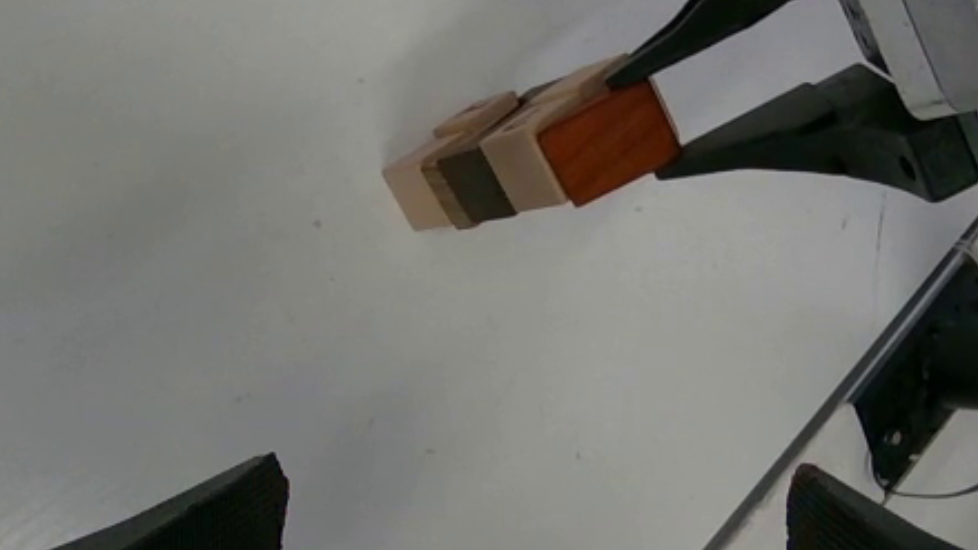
Taking its longest dimension, the block near (620, 139) measures about 4.4 centimeters.
The real width of the block near (620, 139) is roughly 3.0 centimeters.
The block near (620, 139) has a depth from the camera of 30.1 centimeters.
